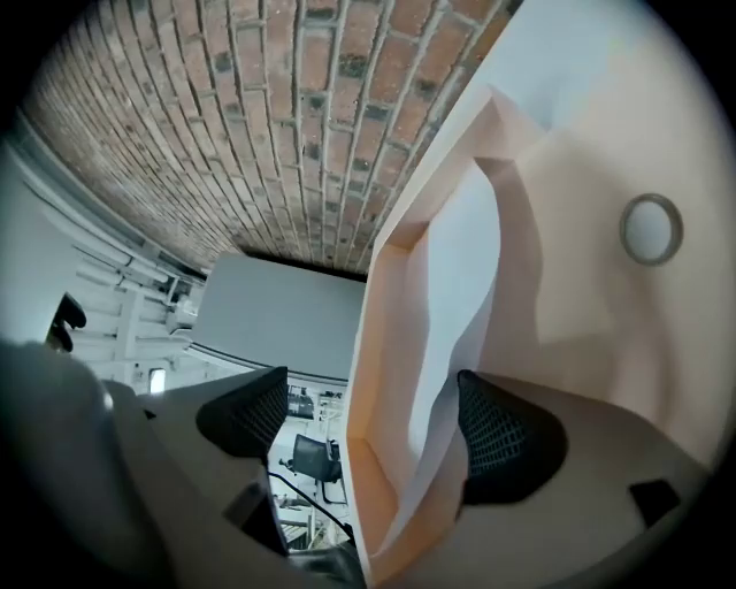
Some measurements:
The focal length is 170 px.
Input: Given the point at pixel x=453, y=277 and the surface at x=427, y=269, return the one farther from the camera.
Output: the surface at x=427, y=269
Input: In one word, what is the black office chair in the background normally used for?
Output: Sitting
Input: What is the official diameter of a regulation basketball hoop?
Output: A regulation basketball hoop has an inside diameter of 18 inches, or about 46 centimetres.
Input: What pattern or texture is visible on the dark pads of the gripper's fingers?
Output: A grid-like mesh pattern
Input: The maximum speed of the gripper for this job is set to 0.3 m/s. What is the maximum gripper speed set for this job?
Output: The maximum gripper speed is set to 0.3 m/s.
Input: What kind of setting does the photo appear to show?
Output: The photo shows an indoor workspace with an exposed brick wall.
